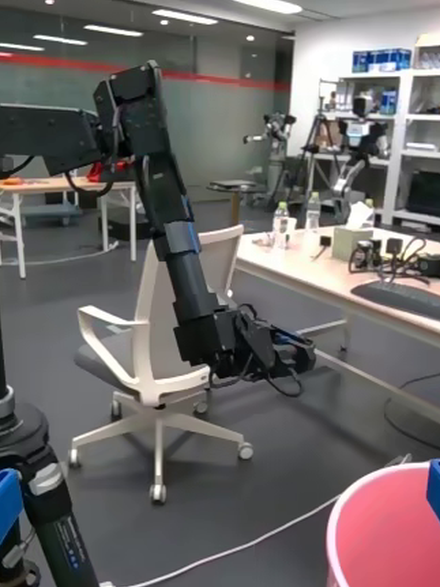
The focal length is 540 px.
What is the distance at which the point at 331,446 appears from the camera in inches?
87.19

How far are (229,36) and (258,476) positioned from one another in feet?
22.59

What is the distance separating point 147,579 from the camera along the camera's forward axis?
151.3 cm

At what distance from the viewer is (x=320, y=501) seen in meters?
1.86

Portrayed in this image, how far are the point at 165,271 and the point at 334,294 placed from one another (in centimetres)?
56.5

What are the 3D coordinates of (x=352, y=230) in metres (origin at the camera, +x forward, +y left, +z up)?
(2.163, -0.532, 0.249)

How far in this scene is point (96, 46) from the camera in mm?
6766

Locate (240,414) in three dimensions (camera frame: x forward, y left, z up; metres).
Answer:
(2.446, -0.095, -0.563)

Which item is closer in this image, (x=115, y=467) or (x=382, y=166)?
(x=115, y=467)

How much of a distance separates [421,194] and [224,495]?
246.06 inches

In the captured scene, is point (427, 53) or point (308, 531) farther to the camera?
point (427, 53)

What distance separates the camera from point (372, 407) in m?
2.54

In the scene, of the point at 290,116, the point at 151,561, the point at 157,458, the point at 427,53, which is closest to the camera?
the point at 151,561

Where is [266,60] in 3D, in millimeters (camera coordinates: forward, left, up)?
(7778, -661, 3292)

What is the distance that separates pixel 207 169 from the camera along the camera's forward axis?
763.8 cm

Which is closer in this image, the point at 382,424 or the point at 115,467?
the point at 115,467

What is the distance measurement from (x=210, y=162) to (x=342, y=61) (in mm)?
2273

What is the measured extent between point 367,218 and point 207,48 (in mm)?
5971

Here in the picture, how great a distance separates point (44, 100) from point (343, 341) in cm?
511.3

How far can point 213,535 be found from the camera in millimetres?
1690

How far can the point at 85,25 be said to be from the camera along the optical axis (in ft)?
21.90

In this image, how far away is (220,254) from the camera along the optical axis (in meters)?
1.83

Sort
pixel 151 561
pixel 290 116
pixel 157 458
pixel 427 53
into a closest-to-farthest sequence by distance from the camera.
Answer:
pixel 151 561 < pixel 157 458 < pixel 427 53 < pixel 290 116
